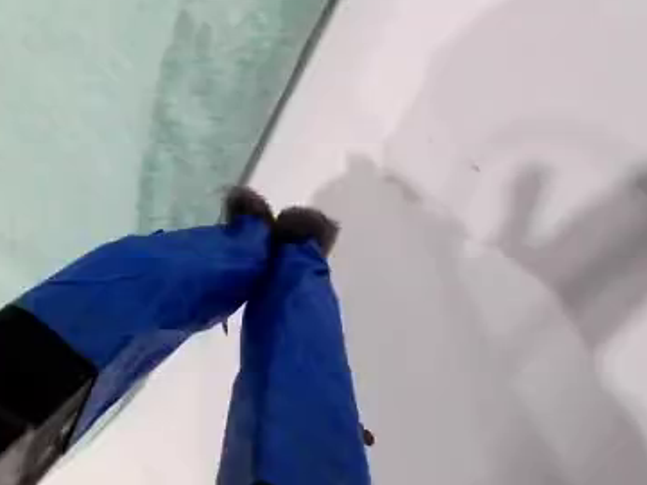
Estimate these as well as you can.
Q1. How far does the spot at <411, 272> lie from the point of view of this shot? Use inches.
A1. Approx. 7.1 in

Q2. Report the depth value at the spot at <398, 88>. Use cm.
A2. Approx. 17.7 cm

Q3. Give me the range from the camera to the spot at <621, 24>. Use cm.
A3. Approx. 15.1 cm

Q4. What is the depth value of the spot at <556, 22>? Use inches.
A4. Approx. 6.3 in

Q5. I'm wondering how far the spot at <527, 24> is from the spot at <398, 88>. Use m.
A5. Approx. 0.027 m

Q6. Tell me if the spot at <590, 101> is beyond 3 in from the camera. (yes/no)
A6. Yes

